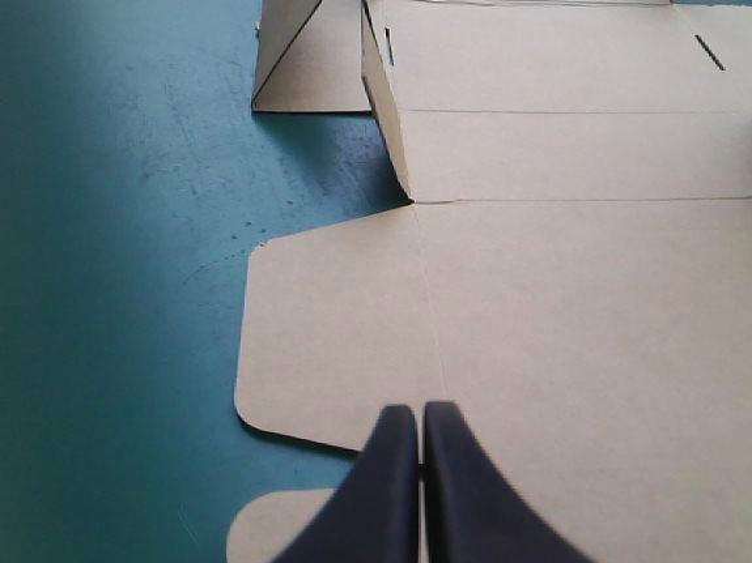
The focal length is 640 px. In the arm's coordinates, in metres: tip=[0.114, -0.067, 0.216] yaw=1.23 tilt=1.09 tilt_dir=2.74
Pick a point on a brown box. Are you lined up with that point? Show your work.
Brown box: pixel (602, 299)
Going straight down, the gripper lands: below the picture
Offset right in the picture ≈ 0.124 m
Offset up in the picture ≈ 0.177 m
Picture right, in the arm's axes = (cos(yaw), sin(yaw)) = (cos(1.23), sin(1.23)) = (0.334, 0.942)
Picture up, in the arm's axes = (-sin(yaw), cos(yaw)) = (-0.942, 0.334)
Move = offset right × picture right + offset up × picture up = 0.124 × (0.334, 0.942) + 0.177 × (-0.942, 0.334) = (-0.125, 0.176) m
Goal = tip + move = (0.114, -0.067) + (-0.125, 0.176) = (-0.011, 0.109) m
Distance to move = √((-0.125)² + 0.176²) = 0.216 m
Lined up (within 0.02 m)? 0.216 ≥ 0.02, so no
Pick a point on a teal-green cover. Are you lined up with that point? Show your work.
Teal-green cover: pixel (118, 260)
Going straight down, the gripper lands: below the picture
Offset right in the picture ≈ -0.146 m
Offset up in the picture ≈ 0.197 m
Picture right, in the arm's axes = (cos(yaw), sin(yaw)) = (cos(1.23), sin(1.23)) = (0.334, 0.942)
Picture up, in the arm's axes = (-sin(yaw), cos(yaw)) = (-0.942, 0.334)
Move = offset right × picture right + offset up × picture up = -0.146 × (0.334, 0.942) + 0.197 × (-0.942, 0.334) = (-0.234, -0.072) m
Goal = tip + move = (0.114, -0.067) + (-0.234, -0.072) = (-0.120, -0.139) m
Distance to move = √((-0.234)² + (-0.072)²) = 0.245 m
Lined up (within 0.02 m)? 0.245 ≥ 0.02, so no
